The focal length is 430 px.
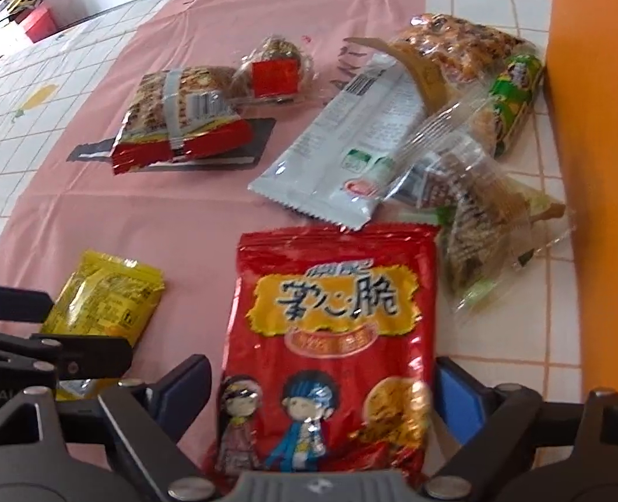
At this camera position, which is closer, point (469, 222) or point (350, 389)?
point (350, 389)

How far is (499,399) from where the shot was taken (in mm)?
88

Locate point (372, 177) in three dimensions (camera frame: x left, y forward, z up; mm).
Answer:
(-31, 208, 35)

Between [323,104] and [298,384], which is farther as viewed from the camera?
[323,104]

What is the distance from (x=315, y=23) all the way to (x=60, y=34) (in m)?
0.453

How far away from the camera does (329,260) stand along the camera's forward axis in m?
0.155

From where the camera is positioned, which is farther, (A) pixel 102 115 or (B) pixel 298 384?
(A) pixel 102 115

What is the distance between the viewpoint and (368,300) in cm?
14.4

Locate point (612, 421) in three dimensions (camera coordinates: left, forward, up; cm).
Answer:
(-6.3, 7.0, -3.5)

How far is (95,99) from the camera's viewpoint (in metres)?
0.349

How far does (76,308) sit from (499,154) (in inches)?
9.20

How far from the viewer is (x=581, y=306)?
156mm

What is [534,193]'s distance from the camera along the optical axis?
0.509ft

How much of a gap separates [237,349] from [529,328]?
0.380 ft

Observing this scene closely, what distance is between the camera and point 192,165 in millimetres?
259

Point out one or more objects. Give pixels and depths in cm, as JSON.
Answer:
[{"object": "red pack", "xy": [331, 351], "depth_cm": 13.6}]

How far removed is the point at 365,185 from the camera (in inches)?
8.15

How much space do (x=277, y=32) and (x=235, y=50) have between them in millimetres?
37
